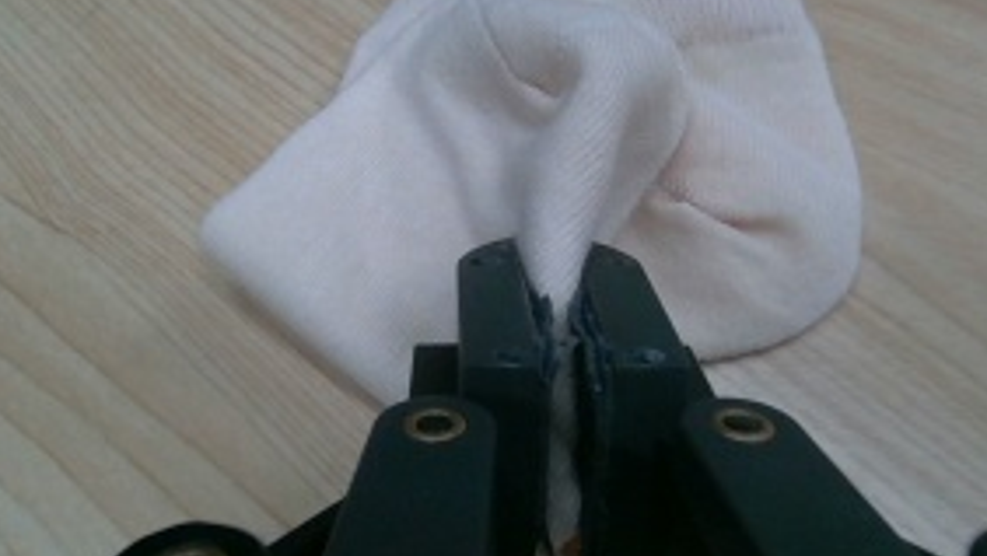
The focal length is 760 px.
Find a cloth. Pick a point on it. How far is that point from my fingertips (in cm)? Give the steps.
Where the fingertips would meet: at (541, 309), depth ~ 11.2 cm
Cloth: at (572, 110), depth ~ 9.1 cm
Forward = object depth - fingertip depth = 9.1 - 11.2 = -2.1 cm
Right of the fingertips ~ 0.2 cm
Down from the fingertips ~ -2.5 cm
Total distance = sqrt(forward**2 + right**2 + down**2) = sqrt((-2.1)**2 + 0.2**2 + (-2.5)**2) = 3.3 cm
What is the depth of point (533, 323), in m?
0.081
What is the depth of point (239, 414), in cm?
11.9
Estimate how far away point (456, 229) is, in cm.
9.7
